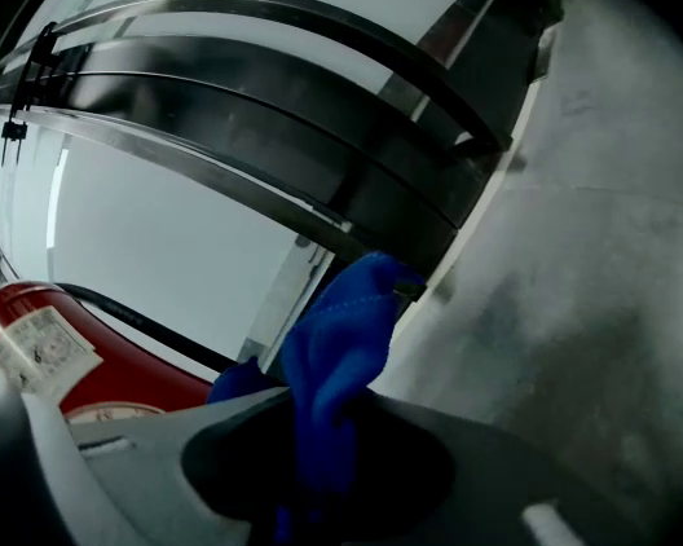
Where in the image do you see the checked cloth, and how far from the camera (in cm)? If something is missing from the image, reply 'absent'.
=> absent
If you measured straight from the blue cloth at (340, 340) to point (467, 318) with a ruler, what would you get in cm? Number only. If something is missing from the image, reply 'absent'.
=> 20.4
